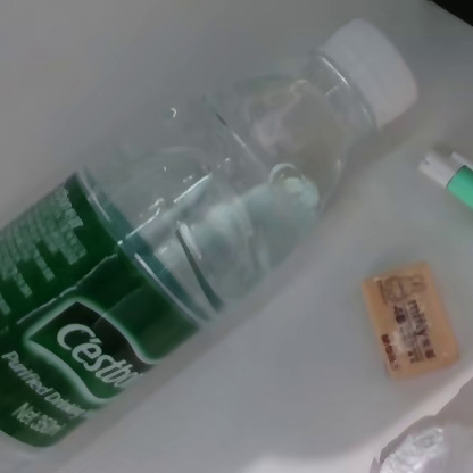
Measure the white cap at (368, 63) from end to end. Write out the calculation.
Real size ≈ 3.3 cm
Opposite edges: (342, 29), (405, 111)
Apparent size = √((405 - 342)² + (111 - 29)²) = 103 px
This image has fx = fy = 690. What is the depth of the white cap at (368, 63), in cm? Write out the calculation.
Distance = focal length · real size / apparent size = 690 · 3.3 / 103 = 22.1 cm
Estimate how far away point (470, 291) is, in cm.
22.6
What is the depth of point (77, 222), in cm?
18.7
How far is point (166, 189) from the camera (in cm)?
19.5
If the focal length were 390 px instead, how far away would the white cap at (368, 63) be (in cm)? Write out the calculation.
Distance = focal length · real size / apparent size = 390 · 3.3 / 103 = 12.5 cm
